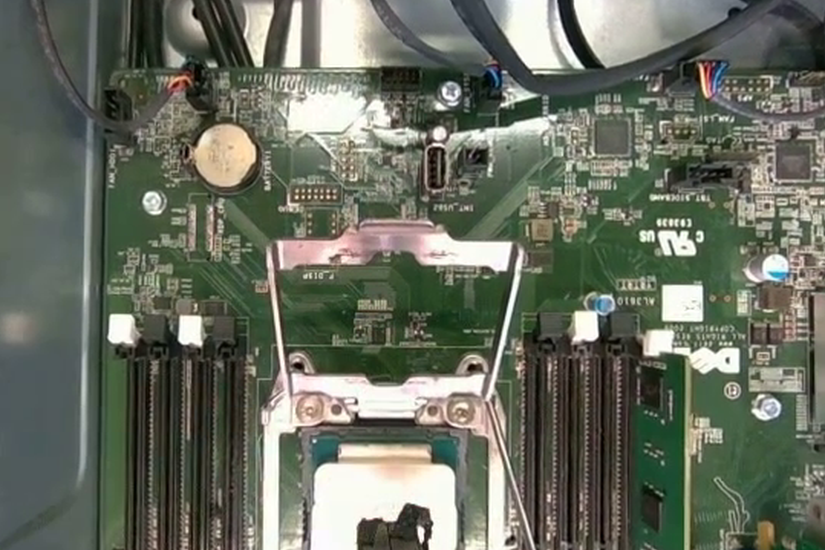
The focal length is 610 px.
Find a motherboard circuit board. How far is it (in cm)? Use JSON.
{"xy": [675, 452], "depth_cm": 16.4}
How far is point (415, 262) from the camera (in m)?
0.192
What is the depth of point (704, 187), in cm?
19.3
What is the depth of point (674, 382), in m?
0.165
